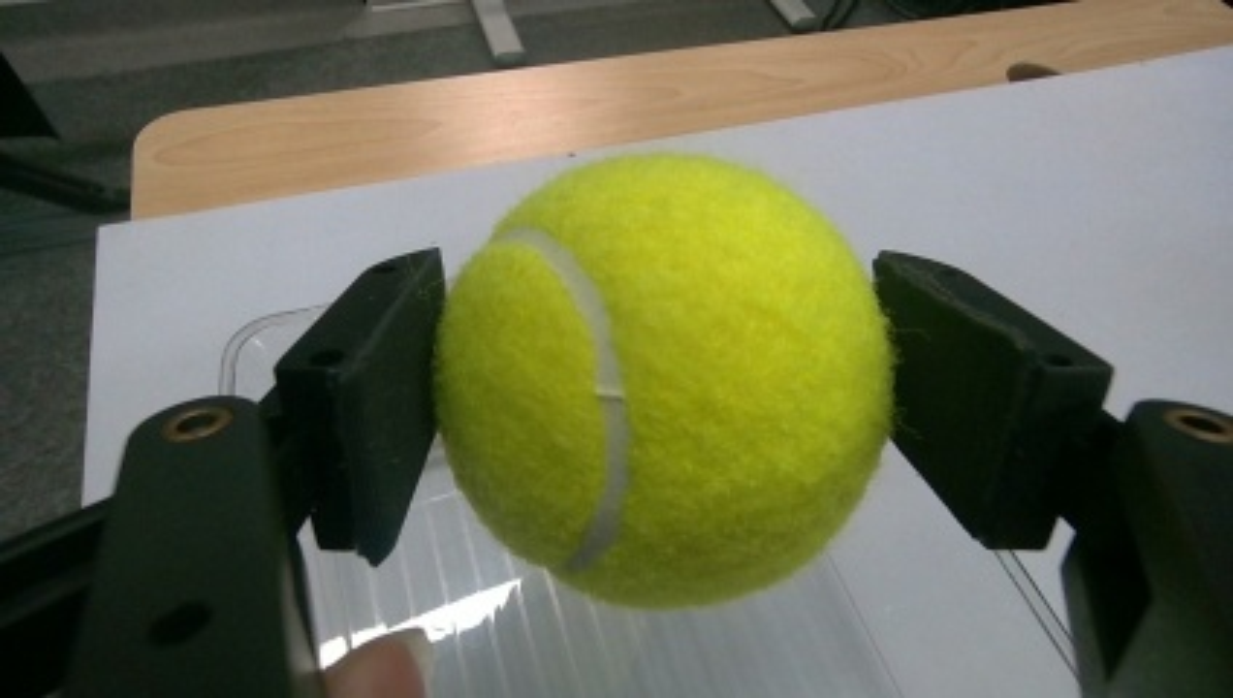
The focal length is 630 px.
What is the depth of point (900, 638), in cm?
19.8
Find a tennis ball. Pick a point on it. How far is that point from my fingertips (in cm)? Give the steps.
Where the fingertips would meet: at (644, 321), depth ~ 10.8 cm
Tennis ball: at (670, 382), depth ~ 7.9 cm
Forward = object depth - fingertip depth = 7.9 - 10.8 = -2.9 cm
Right of the fingertips ~ 0.2 cm
Down from the fingertips ~ 0.9 cm
Straight-line distance = sqrt(forward**2 + right**2 + down**2) = sqrt((-2.9)**2 + 0.2**2 + 0.9**2) = 3.0 cm
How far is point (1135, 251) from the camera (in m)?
0.32
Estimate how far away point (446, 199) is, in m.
0.29
